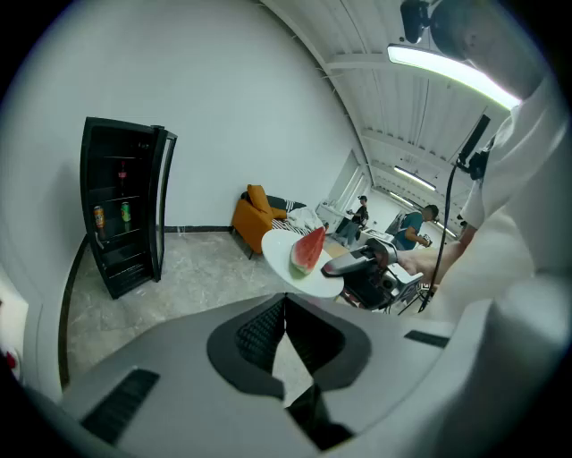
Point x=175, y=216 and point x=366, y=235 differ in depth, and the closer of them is point x=366, y=235.
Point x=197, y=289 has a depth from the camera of 93.1 centimetres.
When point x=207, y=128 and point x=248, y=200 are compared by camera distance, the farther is point x=248, y=200.
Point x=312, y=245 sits 19.0 centimetres from the camera.
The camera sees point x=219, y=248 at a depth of 149.6 centimetres.
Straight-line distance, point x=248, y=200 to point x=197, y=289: 117.2 centimetres.
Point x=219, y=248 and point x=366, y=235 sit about 158.3 centimetres from each other.
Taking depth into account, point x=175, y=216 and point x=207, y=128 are 97.6 centimetres apart.
